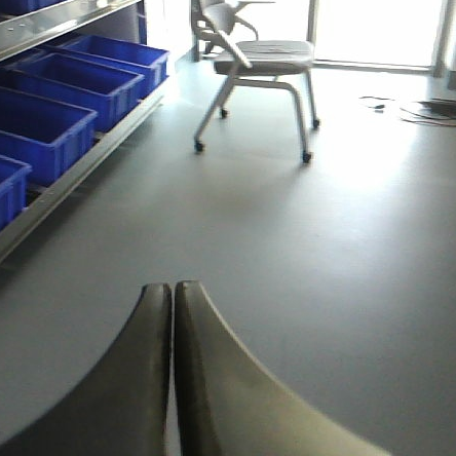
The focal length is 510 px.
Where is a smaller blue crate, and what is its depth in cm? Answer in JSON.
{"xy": [40, 80], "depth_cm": 211.1}
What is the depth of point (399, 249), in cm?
170.2
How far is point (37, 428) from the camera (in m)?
0.066
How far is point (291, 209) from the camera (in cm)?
195.7
